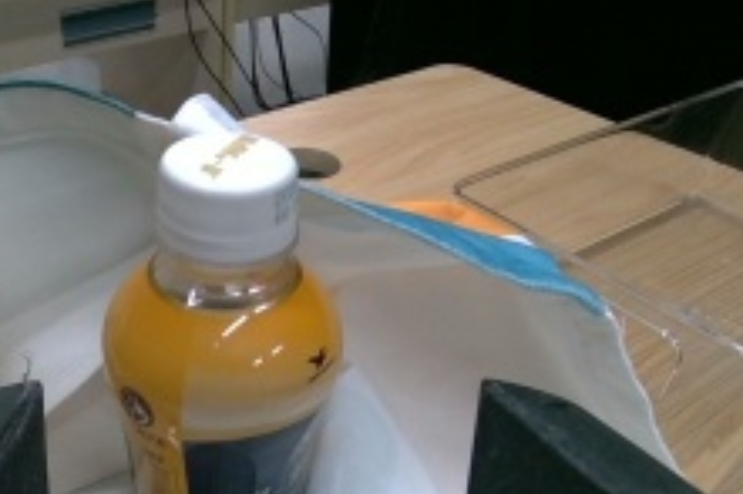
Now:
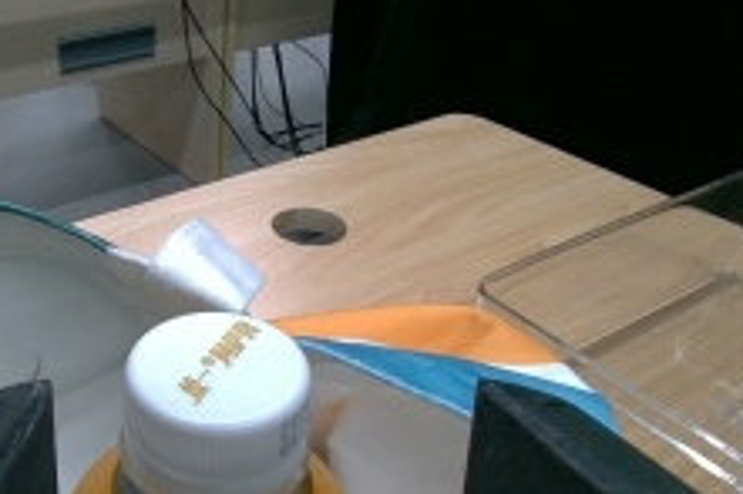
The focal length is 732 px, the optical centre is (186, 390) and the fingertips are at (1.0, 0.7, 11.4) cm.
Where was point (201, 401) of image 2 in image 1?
[216, 177]
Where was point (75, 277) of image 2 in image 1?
[105, 160]
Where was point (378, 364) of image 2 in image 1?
[367, 207]
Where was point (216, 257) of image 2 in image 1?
[223, 120]
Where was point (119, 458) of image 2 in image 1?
[151, 257]
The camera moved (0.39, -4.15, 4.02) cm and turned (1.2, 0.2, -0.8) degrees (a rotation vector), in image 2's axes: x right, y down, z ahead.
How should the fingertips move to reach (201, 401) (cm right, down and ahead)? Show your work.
Same point in image 1: (216, 177)
Lens distortion: small
Corrected for the turn = (216, 177) rotated by (-1.2, -0.2, 0.8) degrees = (216, 194)
Disparity in y = 194 - 401 = -207 px
Pixels from centre = 194 - 390 = -196 px
Depth = (focal length · move down - pixels from centre · move ahead) / disparity = (732 · (-4.15) - (-196) · 4.02) / (-207) = (-3037.8 - (-787.92)) / (-207) = -2249.88 / (-207) = 10.9 cm
Right of the camera = (x - centre x) · depth / focal length = (201 - 186) · 10.9 / 732 = 0.2 cm
Down from the camera = (y - centre y) · depth / focal length = (401 - 390) · 10.9 / 732 = 0.2 cm
Offset = (right, down, depth) - fingertips = (0.2, 0.2, 10.9) - (1.0, 0.7, 11.4) = (-0.8, -0.5, -0.5) cm
If I closed now, would that point be between the fingertips? yes
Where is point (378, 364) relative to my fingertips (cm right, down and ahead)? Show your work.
Same point in image 1: (367, 207)
Lens distortion: small
Corrected for the turn = (367, 207) rotated by (-1.2, -0.2, 0.8) degrees = (366, 226)
Disparity in y = 226 - 364 = -138 px
Pixels from centre = 226 - 390 = -164 px
Depth = (focal length · move down - pixels from centre · move ahead) / disparity = (732 · (-4.15) - (-164) · 4.02) / (-138) = (-3037.8 - (-659.28)) / (-138) = -2378.52 / (-138) = 17.2 cm
Right of the camera = (x - centre x) · depth / focal length = (378 - 186) · 17.2 / 732 = 4.5 cm
Down from the camera = (y - centre y) · depth / focal length = (364 - 390) · 17.2 / 732 = -0.6 cm
Offset = (right, down, depth) - fingertips = (4.5, -0.6, 17.2) - (1.0, 0.7, 11.4) = (3.5, -1.3, 5.8) cm
If I closed now, would that point be between the fingertips? no
